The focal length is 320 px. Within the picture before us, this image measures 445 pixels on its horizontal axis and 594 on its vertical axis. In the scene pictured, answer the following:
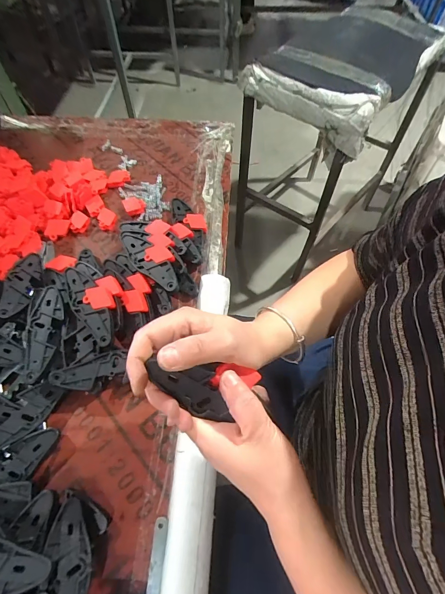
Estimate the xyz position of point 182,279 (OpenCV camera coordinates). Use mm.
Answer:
(-58, -25, 471)

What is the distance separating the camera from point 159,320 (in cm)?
25.8

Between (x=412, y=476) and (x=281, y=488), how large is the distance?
8.7cm

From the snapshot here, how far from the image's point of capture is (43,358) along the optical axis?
0.383 m

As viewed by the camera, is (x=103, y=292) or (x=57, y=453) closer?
(x=57, y=453)

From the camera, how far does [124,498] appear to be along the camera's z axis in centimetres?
33.7

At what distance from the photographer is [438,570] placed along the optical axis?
0.155 m

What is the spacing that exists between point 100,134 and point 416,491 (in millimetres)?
752

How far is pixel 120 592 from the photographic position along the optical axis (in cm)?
29.6

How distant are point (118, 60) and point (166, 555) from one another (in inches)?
60.97

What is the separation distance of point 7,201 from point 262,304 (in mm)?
940

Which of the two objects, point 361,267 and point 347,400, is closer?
point 347,400

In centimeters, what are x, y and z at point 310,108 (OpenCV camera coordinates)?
(21.2, -45.3, 77.3)

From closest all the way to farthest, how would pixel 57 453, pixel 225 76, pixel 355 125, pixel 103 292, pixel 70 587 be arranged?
1. pixel 70 587
2. pixel 57 453
3. pixel 103 292
4. pixel 355 125
5. pixel 225 76

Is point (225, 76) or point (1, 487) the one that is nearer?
point (1, 487)

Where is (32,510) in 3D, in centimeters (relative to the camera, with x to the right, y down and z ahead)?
(-18.2, 20.4, 30.7)

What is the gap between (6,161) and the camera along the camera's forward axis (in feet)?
1.951

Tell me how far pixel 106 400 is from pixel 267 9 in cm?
257.4

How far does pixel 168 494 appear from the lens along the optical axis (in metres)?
0.339

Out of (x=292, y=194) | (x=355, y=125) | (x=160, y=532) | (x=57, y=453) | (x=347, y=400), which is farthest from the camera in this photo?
(x=292, y=194)

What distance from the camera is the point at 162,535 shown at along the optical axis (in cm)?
31.9

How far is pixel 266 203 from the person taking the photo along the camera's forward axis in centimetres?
109.8

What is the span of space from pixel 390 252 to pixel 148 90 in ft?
7.466
